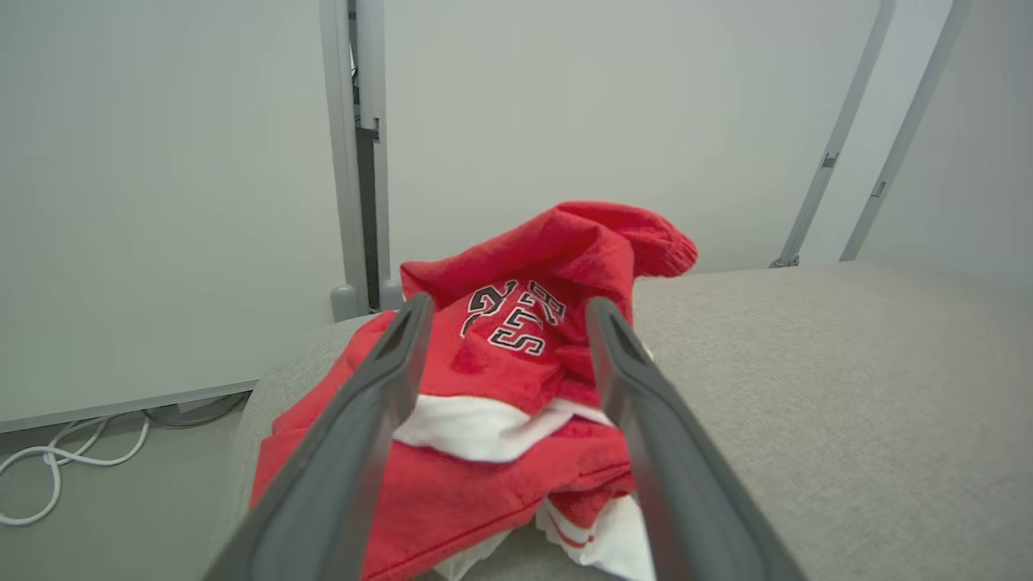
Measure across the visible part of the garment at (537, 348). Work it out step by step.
Physical span ≈ 12.4 cm
Endpoints: (515, 527), (555, 208)
Span in the image = √((555 - 515)² + (527 - 208)²) = 321 px
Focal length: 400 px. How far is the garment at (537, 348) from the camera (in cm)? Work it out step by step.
Depth = focal length · physical span / span in the image = 400 · 12.4 / 321 = 15.5 cm
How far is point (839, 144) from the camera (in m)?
0.94
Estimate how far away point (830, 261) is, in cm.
102.3
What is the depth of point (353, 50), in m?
0.51
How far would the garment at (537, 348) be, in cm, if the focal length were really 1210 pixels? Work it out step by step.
Depth = focal length · physical span / span in the image = 1210 · 12.4 / 321 = 46.7 cm
